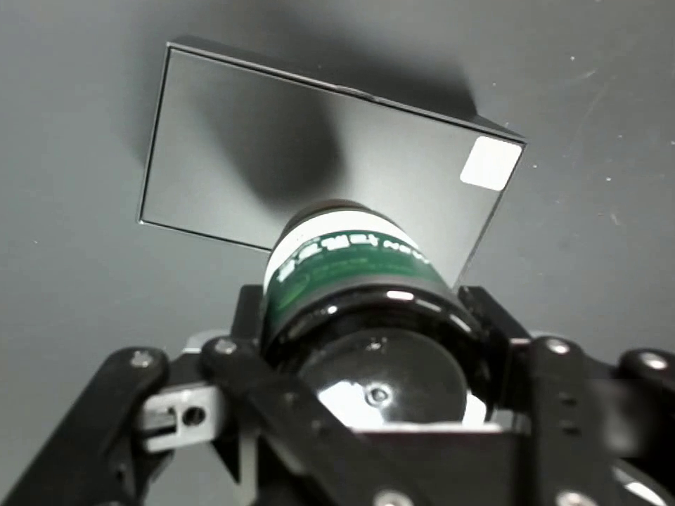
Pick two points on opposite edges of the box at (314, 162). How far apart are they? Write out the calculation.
Real size ~ 19.9 cm
Edge pixels: (154, 128), (497, 202)
Size in the image = sqrt((497 - 154)**2 + (202 - 128)**2) = 351 px
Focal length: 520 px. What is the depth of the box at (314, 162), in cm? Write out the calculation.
Distance from the camera = focal length * real size / size in the image = 520 * 19.9 / 351 = 29.5 cm
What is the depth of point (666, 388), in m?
0.106
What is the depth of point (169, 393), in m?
0.110
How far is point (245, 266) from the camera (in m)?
0.401
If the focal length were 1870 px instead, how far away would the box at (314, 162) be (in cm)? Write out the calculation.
Distance from the camera = focal length * real size / size in the image = 1870 * 19.9 / 351 = 106.0 cm
